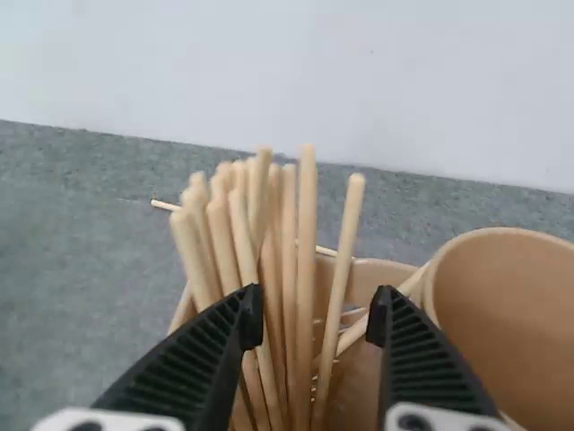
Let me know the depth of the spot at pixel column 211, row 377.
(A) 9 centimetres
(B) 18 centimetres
A
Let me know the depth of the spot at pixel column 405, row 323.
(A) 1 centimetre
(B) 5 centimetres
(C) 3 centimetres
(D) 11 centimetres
D
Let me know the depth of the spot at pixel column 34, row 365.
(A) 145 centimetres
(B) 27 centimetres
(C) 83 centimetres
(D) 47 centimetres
B
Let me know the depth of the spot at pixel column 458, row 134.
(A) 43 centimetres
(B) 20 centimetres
A
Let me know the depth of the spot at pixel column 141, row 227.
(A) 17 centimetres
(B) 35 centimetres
B
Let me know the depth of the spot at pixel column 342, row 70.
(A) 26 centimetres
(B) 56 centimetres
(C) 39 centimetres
C
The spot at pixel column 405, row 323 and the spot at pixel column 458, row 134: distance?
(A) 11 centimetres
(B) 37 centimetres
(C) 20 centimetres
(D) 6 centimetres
B
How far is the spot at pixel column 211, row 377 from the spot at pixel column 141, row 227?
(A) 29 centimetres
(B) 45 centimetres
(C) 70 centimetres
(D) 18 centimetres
A
